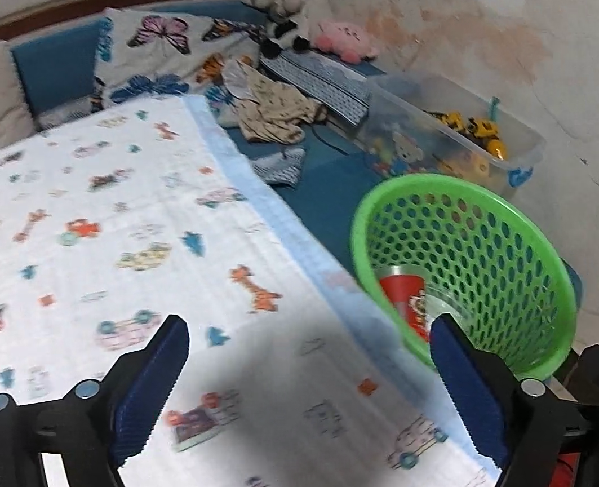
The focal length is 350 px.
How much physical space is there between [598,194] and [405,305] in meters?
0.718

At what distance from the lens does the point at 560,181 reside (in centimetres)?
72.4

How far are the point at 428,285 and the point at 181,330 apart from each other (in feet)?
1.530

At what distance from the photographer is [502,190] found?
0.688 m

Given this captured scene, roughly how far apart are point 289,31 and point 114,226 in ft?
3.635

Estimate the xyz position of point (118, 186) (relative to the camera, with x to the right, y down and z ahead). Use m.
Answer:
(-0.201, -0.061, 0.345)

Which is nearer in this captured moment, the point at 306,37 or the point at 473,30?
the point at 473,30

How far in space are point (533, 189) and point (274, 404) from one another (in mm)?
931

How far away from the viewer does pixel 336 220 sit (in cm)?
78.5

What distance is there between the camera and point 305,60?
1.090 m

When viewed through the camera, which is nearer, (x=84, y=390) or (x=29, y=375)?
(x=84, y=390)

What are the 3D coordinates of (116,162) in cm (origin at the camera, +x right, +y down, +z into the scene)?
(-22.5, -9.7, 37.7)

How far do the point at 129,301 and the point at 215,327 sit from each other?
2.97 inches

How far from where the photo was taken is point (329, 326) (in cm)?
26.1

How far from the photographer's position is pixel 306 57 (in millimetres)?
1091

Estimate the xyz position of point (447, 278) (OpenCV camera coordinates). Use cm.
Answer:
(21.9, 5.3, 48.4)

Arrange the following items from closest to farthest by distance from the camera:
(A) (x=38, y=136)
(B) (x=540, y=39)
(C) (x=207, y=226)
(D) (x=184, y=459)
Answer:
(D) (x=184, y=459) → (C) (x=207, y=226) → (A) (x=38, y=136) → (B) (x=540, y=39)

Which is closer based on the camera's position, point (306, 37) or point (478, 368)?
point (478, 368)

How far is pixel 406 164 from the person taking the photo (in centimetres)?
82.2

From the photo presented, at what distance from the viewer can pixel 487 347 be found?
1.376 ft

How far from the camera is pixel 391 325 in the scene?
0.255 m

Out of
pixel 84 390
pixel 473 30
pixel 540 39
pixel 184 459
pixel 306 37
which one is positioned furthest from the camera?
pixel 306 37

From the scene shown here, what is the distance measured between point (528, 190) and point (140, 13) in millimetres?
1323
